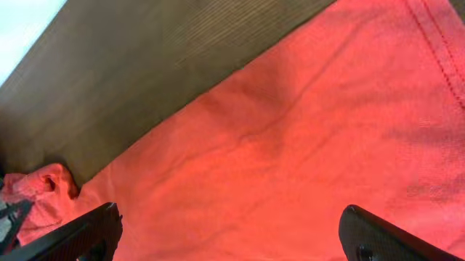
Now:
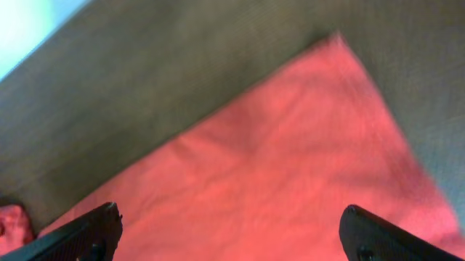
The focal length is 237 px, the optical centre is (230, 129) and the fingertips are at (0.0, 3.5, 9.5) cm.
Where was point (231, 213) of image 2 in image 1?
[265, 171]
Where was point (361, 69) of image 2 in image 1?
out of view
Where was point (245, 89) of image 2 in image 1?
[286, 33]
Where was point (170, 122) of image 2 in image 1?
[201, 76]
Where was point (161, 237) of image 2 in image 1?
[192, 195]
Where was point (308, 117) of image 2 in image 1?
[360, 59]
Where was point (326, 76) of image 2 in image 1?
[385, 6]
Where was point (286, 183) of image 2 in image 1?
[329, 139]
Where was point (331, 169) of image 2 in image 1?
[386, 122]
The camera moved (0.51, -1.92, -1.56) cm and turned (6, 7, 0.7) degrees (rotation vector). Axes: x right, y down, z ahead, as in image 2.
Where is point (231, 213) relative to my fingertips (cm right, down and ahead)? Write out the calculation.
In image 1: (265, 171)
Lens distortion: small
With the camera's turn undone = (265, 171) rotated by (-6, -7, -0.7) degrees = (237, 196)
Disparity in y = 196 - 213 = -17 px
Pixels from centre = 196 - 129 = 67 px
Depth = (focal length * move down - pixels from centre * move ahead) / disparity = (237 * (-1.92) - 67 * (-1.56)) / (-17) = (-455.04 - (-104.52)) / (-17) = -350.52 / (-17) = 20.6 cm
Right of the camera = (x - centre x) * depth / focal length = (231 - 230) * 20.6 / 237 = 0.1 cm
Down from the camera = (y - centre y) * depth / focal length = (213 - 129) * 20.6 / 237 = 7.3 cm
From the fingertips = (right, down, depth) - fingertips = (0.1, 7.3, 20.6) - (0.0, 3.5, 9.5) = (0.1, 3.8, 11.1) cm
Is that point where the fingertips would close? no
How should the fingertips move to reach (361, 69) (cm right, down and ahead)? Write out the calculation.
In image 1: out of view, so can't triangulate
Estimated depth: about 16.5 cm
Right of the camera = (x - centre x) * depth / focal length = (361 - 230) * 16.5 / 237 = 9.1 cm
Down from the camera = (y - centre y) * depth / focal length = (69 - 129) * 16.5 / 237 = -4.2 cm
From the fingertips = (right, down, depth) - fingertips = (9.1, -4.2, 16.5) - (0.0, 3.5, 9.5) = (9.1, -7.7, 7.0) cm
Is that point where the fingertips would close? no
